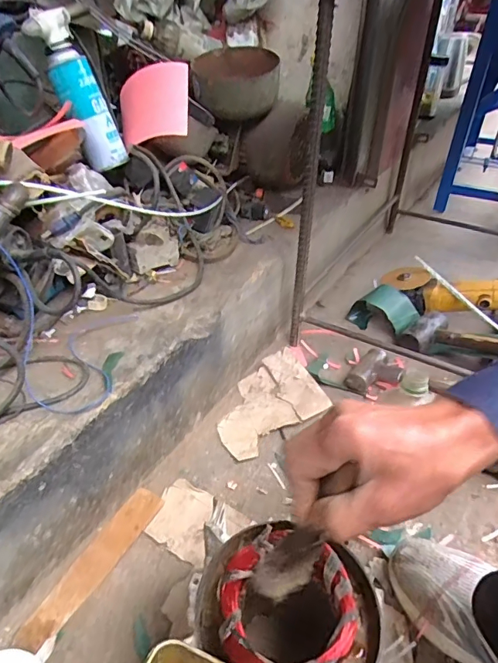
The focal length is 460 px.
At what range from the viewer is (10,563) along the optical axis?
1.592 ft

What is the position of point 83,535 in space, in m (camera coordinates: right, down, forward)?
(-0.205, 0.254, 0.565)

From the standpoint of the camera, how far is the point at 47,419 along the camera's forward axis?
1.673 ft

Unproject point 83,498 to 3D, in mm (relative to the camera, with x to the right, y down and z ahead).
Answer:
(-201, 203, 552)

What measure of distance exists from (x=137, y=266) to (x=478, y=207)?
119.0 centimetres

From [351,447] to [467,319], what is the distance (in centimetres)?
72.6

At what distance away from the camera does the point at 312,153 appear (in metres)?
0.68

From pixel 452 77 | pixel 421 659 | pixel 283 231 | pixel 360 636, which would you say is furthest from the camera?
pixel 452 77

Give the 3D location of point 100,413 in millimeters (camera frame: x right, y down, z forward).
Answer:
(-173, 95, 528)

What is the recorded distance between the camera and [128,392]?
1.834 ft

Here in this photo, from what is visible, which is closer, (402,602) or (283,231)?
(402,602)

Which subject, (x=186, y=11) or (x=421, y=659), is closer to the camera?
(x=421, y=659)

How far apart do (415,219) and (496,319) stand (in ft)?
1.70

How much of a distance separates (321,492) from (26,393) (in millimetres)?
381

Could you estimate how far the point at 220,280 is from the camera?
75.7 centimetres

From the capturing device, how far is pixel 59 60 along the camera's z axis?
706mm

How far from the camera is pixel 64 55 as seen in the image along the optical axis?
27.88 inches

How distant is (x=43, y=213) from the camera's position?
0.63 metres

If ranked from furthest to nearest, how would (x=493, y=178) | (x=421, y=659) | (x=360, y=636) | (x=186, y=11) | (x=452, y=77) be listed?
(x=452, y=77) > (x=493, y=178) > (x=186, y=11) > (x=421, y=659) > (x=360, y=636)

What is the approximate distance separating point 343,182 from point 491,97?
81.5 centimetres

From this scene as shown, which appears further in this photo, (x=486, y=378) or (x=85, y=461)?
(x=85, y=461)

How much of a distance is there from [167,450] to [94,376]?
18.7cm

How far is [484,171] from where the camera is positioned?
143.8 centimetres
